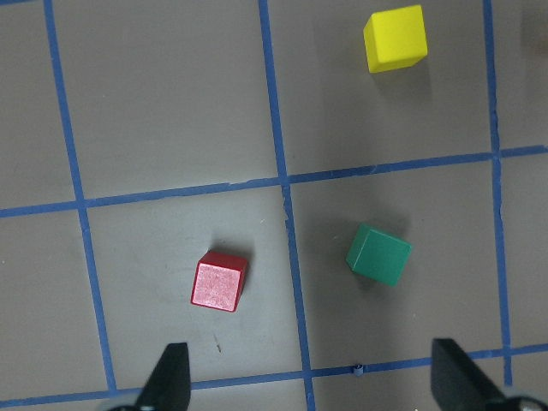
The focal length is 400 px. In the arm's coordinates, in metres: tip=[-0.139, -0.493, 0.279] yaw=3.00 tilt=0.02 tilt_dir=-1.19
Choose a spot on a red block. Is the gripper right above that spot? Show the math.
Red block: pixel (217, 287)
Going straight down, the gripper lands at: (292, 233)
Error right in the picture ≈ -0.078 m
Error up in the picture ≈ -0.046 m
Picture right, in the arm's axes = (cos(yaw), sin(yaw)) = (cos(3.00), sin(3.00)) = (-0.990, 0.141)
Picture up, in the arm's axes = (-sin(yaw), cos(yaw)) = (-0.141, -0.990)
Move = error right × picture right + error up × picture up = -0.078 × (-0.990, 0.141) + (-0.046) × (-0.141, -0.990) = (0.084, 0.035) m
New position = tip + move = (-0.139, -0.493) + (0.084, 0.035) = (-0.055, -0.458) m
Length of the move = √(0.084² + 0.035²) = 0.091 m
Lined up (within 0.02 m)? 0.091 ≥ 0.02, so no
